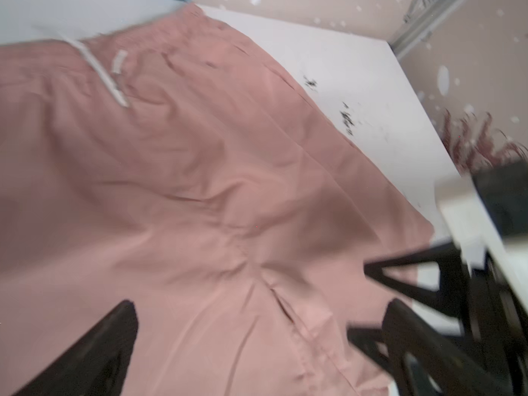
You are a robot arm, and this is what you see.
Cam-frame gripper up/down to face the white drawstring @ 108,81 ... Up.
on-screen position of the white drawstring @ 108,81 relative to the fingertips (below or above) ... Above.
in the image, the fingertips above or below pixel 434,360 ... Above.
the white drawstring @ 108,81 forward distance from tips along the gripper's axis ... 0.25 meters.
